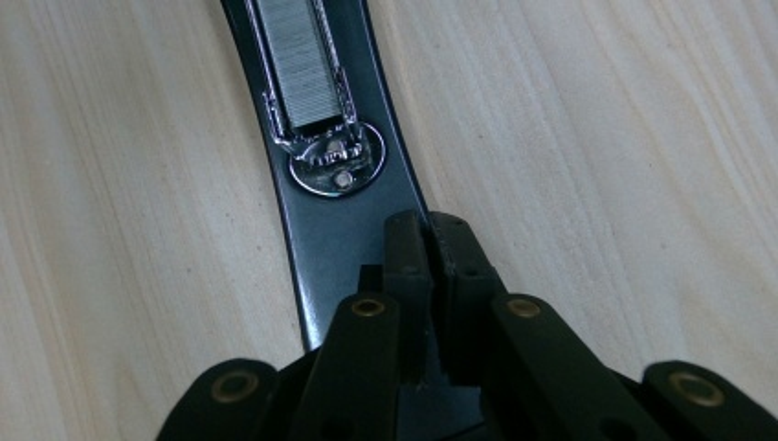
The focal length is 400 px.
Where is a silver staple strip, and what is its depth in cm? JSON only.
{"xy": [301, 63], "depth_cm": 11.8}
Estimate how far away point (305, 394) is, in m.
0.053
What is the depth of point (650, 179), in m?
0.128
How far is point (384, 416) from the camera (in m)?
0.049
